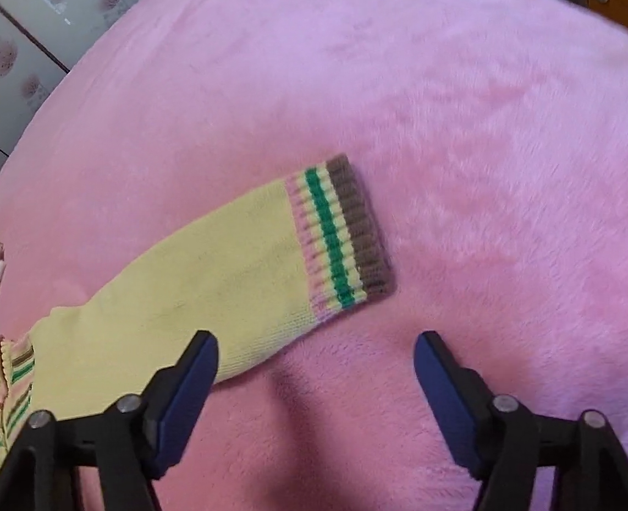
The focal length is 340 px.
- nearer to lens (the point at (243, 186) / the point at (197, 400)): The point at (197, 400)
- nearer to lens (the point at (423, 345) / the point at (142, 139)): The point at (423, 345)
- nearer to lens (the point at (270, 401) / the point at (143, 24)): The point at (270, 401)
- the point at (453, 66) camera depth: 15.8 centimeters
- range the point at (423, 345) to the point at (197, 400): 7.4 centimeters
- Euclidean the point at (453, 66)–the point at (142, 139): 26.9 centimeters
